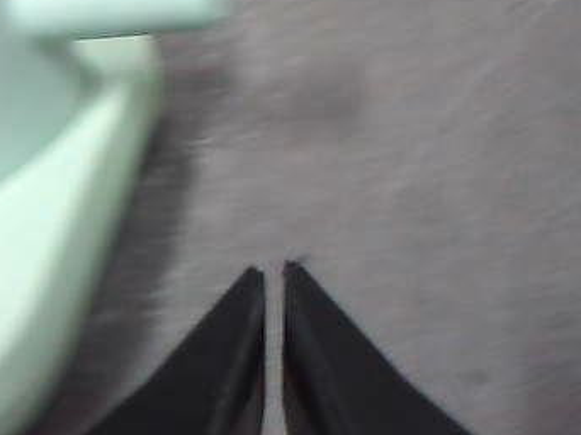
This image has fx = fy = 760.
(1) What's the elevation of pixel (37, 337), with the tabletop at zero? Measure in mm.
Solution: Approximately 42 millimeters
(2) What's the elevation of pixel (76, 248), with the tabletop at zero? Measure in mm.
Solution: Approximately 42 millimeters
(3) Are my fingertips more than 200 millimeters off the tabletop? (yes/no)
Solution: No
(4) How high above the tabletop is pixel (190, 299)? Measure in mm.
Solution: Approximately 0 millimeters
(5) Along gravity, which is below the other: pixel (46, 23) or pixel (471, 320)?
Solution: Pixel (471, 320)
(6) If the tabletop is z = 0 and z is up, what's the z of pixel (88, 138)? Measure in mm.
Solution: Approximately 56 millimeters
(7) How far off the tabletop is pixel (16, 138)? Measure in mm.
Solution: Approximately 69 millimeters
